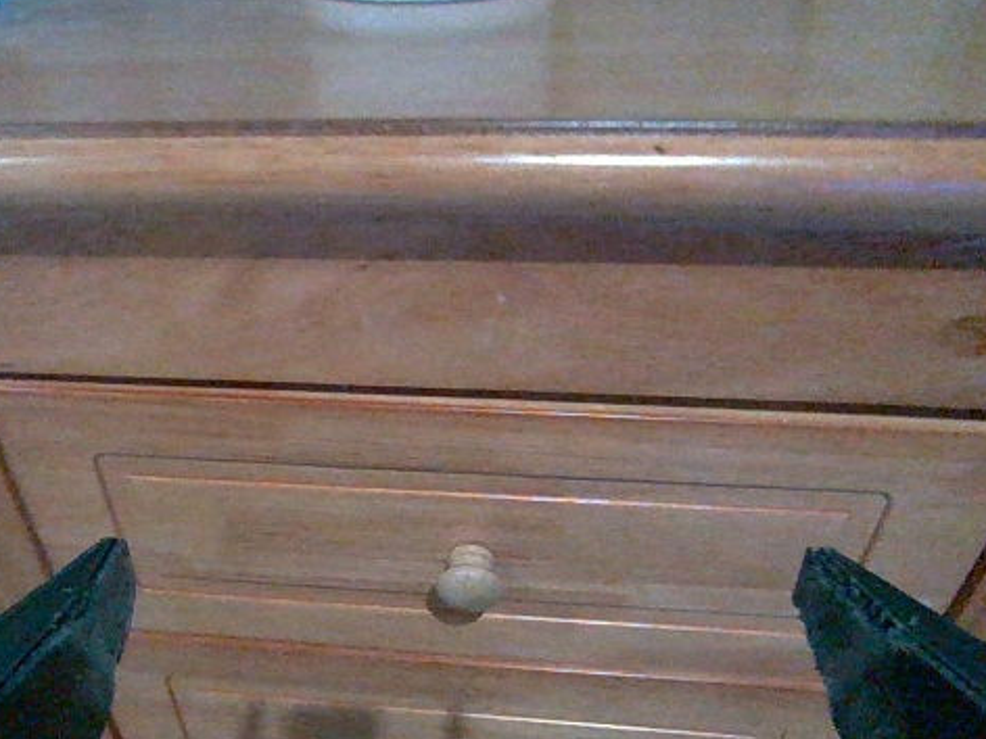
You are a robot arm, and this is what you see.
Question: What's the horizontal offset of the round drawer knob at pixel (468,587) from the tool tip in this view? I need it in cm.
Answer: 2.4 right

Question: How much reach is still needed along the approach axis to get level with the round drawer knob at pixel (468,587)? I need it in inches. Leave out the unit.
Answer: 7.0

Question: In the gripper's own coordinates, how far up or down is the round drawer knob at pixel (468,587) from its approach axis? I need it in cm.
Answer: 16.5 down

